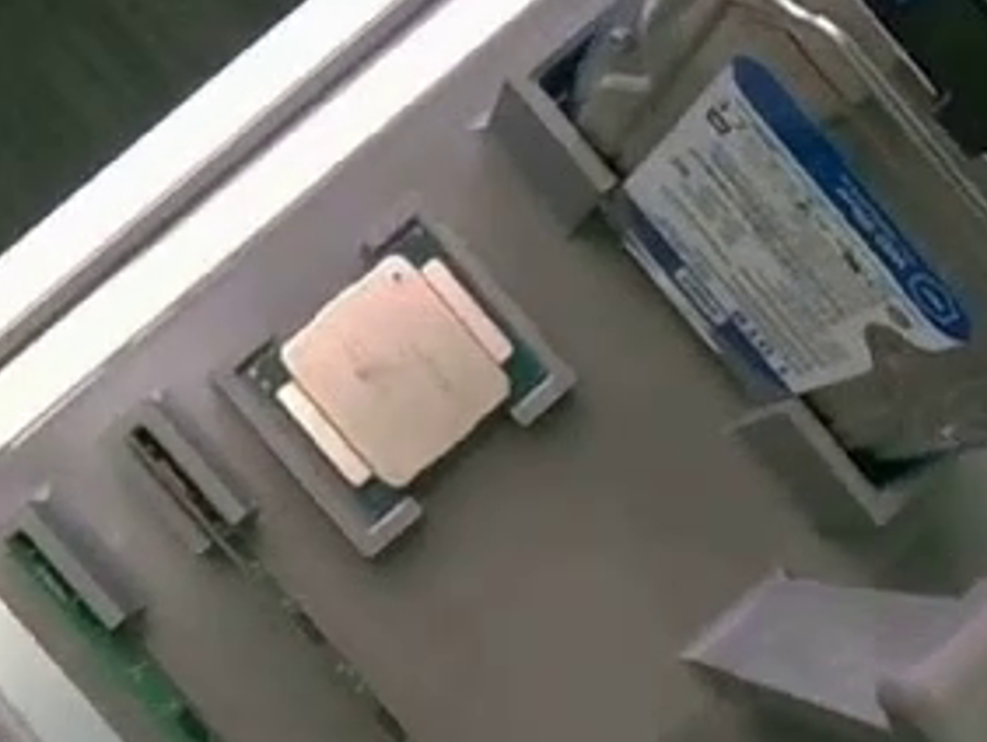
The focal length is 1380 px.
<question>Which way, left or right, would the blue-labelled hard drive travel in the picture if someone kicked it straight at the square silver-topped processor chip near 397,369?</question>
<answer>Left</answer>
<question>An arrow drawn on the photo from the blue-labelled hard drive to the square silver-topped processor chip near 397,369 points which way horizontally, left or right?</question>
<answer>Left</answer>
